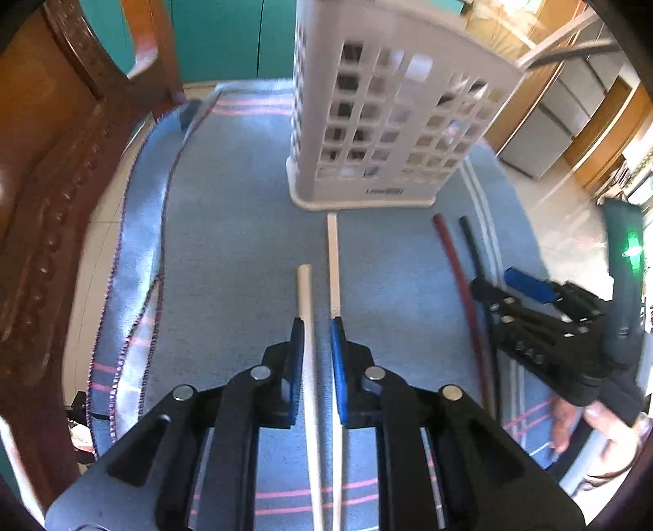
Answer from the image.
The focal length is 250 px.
(1) distance camera the spot at (x=147, y=128)
Options: 76.4 cm | 242.7 cm | 112.3 cm | 165.1 cm
Solution: 76.4 cm
(2) Compute the depth of the spot at (x=134, y=363) in camera coordinates.
Options: 15.6 cm | 7.3 cm | 22.8 cm | 10.6 cm
Solution: 10.6 cm
(3) what is distance of the spot at (x=263, y=345) to the camera
Options: 13.2 cm | 4.0 cm | 2.2 cm | 7.3 cm
Solution: 13.2 cm
(4) depth from camera for the spot at (x=189, y=276)
Options: 13.9 cm | 29.4 cm
Solution: 13.9 cm
(5) Range to the spot at (x=114, y=282)?
Options: 9.2 cm | 18.3 cm | 12.9 cm
Solution: 12.9 cm
(6) how far away is the spot at (x=136, y=201) from the camera in this shot
Options: 27.3 cm | 49.8 cm | 8.2 cm | 15.0 cm
Solution: 15.0 cm
(7) Depth reading at the spot at (x=363, y=474)?
Options: 22.9 cm | 10.6 cm
Solution: 10.6 cm
(8) Say how far the spot at (x=114, y=282) is from the spot at (x=363, y=474).
Options: 43.7 cm | 20.1 cm
Solution: 20.1 cm
